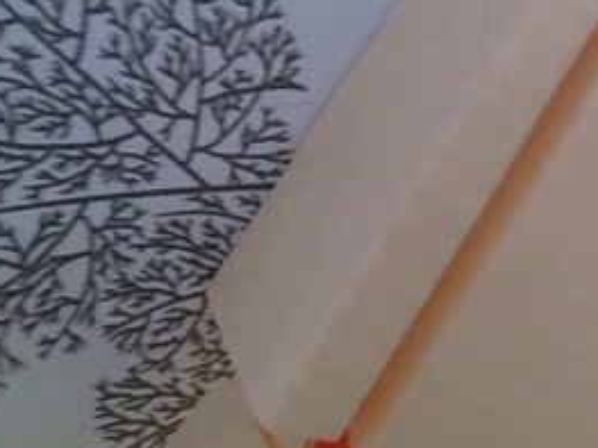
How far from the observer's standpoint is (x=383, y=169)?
0.281ft

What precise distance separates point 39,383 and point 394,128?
49mm

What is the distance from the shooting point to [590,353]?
0.282ft

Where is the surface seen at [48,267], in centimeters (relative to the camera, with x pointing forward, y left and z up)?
(10.1, 2.6, -0.5)

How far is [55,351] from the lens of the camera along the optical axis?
4.08 inches

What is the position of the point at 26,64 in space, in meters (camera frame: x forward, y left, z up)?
(0.096, 0.028, 0.017)

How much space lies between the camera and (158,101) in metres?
0.100

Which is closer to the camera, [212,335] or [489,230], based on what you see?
[489,230]

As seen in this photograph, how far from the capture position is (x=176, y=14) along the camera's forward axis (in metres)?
0.099

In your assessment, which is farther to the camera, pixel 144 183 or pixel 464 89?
pixel 144 183

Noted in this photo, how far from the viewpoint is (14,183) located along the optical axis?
0.099 meters

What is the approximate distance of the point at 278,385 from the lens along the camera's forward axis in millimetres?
85

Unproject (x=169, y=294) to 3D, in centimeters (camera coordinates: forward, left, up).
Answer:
(10.5, 1.4, -0.8)

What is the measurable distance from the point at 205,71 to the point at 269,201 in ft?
0.053

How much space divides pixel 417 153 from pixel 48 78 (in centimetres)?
4.1

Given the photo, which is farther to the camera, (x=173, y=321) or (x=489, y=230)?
(x=173, y=321)

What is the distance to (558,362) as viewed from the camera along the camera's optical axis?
85 millimetres

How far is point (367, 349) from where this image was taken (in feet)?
0.274

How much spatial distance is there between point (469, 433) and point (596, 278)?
20 millimetres
